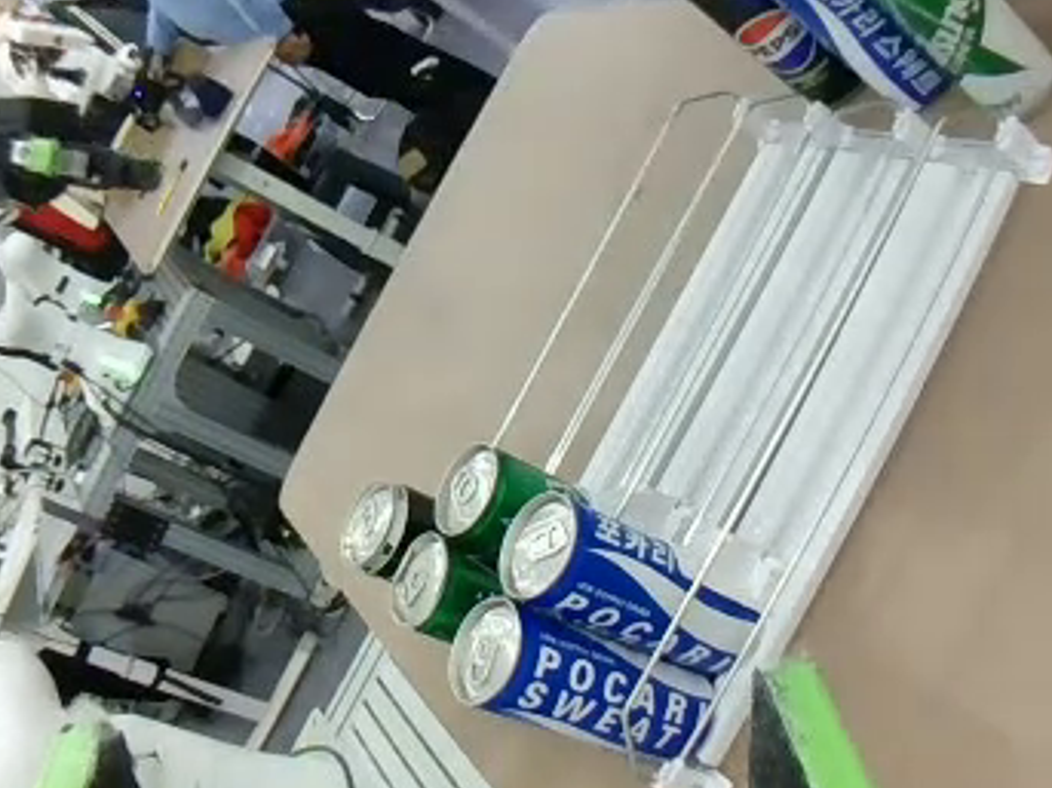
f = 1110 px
**The blue can at x=578, y=568 — how wide is it in reality?**
2.1 inches.

**Any idea how far the blue can at x=578, y=568 is from the rack at x=762, y=403?**
7.6 inches.

